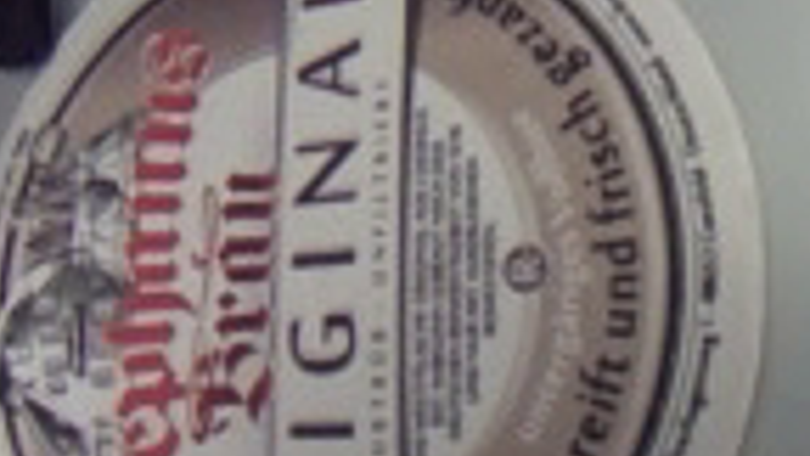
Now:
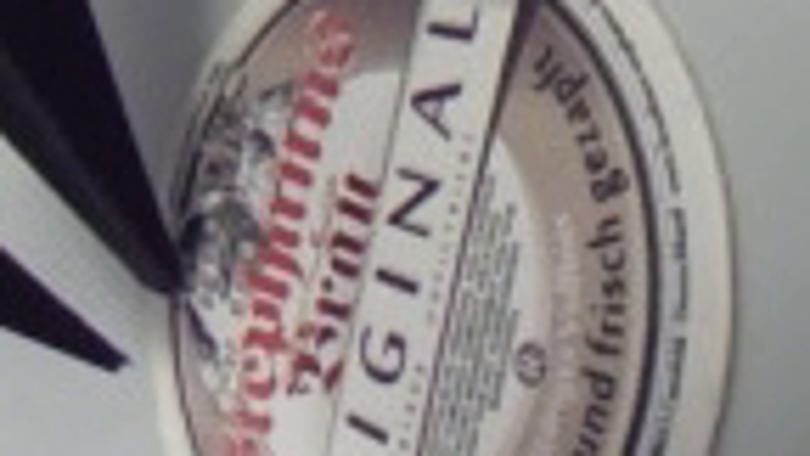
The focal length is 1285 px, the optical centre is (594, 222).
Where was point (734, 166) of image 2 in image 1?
[397, 295]
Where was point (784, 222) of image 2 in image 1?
[439, 354]
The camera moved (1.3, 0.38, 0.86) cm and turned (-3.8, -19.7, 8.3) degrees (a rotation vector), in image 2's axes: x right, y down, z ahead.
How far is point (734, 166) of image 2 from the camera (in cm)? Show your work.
In image 1: (397, 295)
Lens distortion: small
With the camera's turn undone = (397, 295) rotated by (3.8, 19.7, -8.3) degrees = (848, 205)
Shift in x = 848 - 734 = 114 px
Pixels from centre = 848 - 594 = 254 px
Depth = (focal length * move right - pixels from centre * move ahead) / shift = (1285 * 1.3 - 254 * 0.86) / 114 = (1670.5 - 218.44) / 114 = 1452.06 / 114 = 12.7 cm
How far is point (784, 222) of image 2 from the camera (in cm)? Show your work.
In image 1: (439, 354)
Lens distortion: small
With the camera's turn undone = (439, 354) rotated by (3.8, 19.7, -8.3) degrees = (900, 258)
Shift in x = 900 - 784 = 116 px
Pixels from centre = 900 - 594 = 306 px
Depth = (focal length * move right - pixels from centre * move ahead) / shift = (1285 * 1.3 - 306 * 0.86) / 116 = (1670.5 - 263.16) / 116 = 1407.34 / 116 = 12.1 cm
